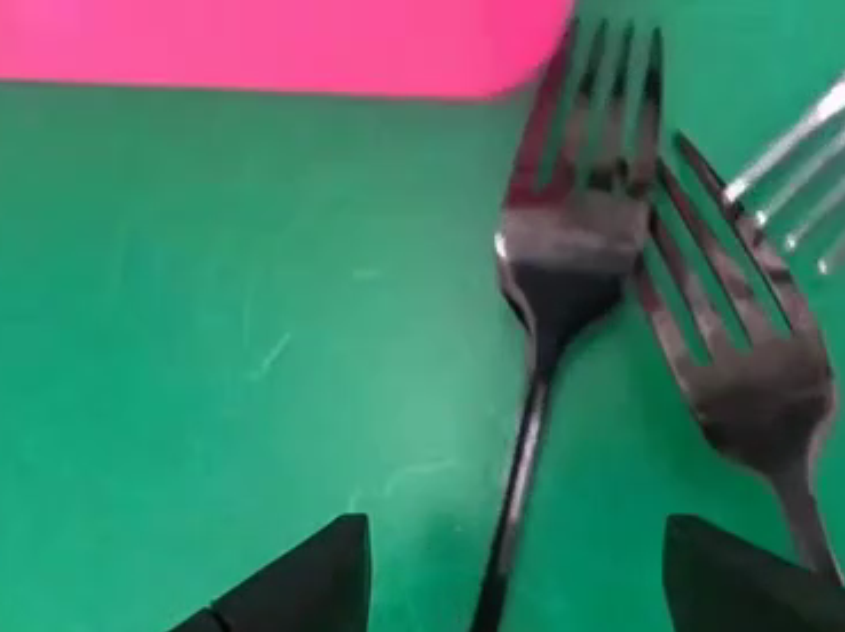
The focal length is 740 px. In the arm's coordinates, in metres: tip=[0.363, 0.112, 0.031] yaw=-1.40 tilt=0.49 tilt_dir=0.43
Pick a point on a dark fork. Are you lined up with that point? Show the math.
Dark fork: pixel (759, 392)
Spot straight below the gripper: (526, 539)
Error right in the image ≈ 0.041 m
Error up in the image ≈ 0.026 m
Image right, in the arm's axes = (cos(yaw), sin(yaw)) = (cos(-1.40), sin(-1.40)) = (0.170, -0.985)
Image up, in the arm's axes = (-sin(yaw), cos(yaw)) = (0.985, 0.170)
Move = error right * image right + error up * image up = 0.041 * (0.170, -0.985) + 0.026 * (0.985, 0.170) = (0.033, -0.036) m
Target = tip + move = (0.363, 0.112) + (0.033, -0.036) = (0.396, 0.076) m
Length of the move = sqrt(0.033^2 + (-0.036)^2) = 0.049 m
Lined up (within 0.02 m)? 0.049 >= 0.02, so no
